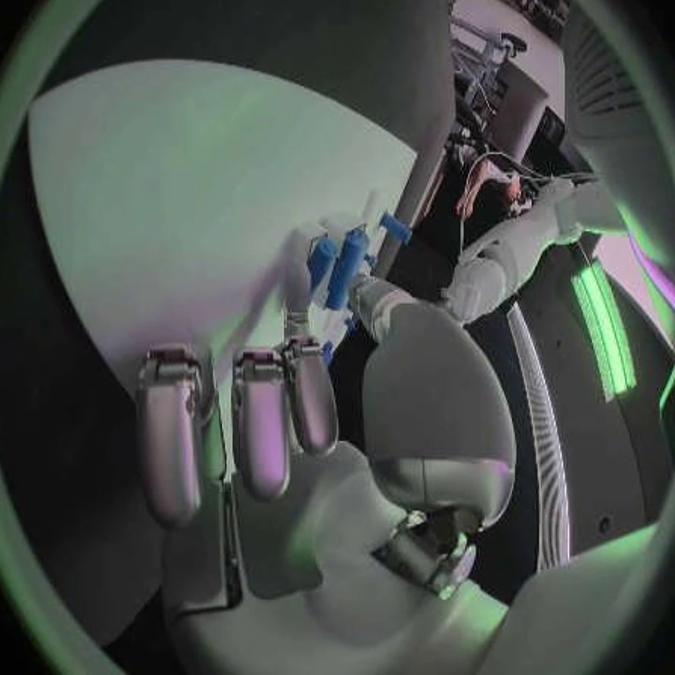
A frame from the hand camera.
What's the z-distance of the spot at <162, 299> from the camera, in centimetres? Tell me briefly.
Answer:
6.2 cm.
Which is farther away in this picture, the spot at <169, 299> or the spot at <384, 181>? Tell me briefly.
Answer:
Probably the spot at <384, 181>.
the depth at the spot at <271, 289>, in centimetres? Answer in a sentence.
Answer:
That's 12.9 cm.
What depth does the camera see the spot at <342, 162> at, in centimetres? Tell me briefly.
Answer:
Looks like 12.1 cm.
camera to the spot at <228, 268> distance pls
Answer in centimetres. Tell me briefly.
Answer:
Around 8.8 cm.
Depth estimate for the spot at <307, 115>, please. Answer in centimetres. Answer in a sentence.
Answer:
The depth is 7.5 cm.
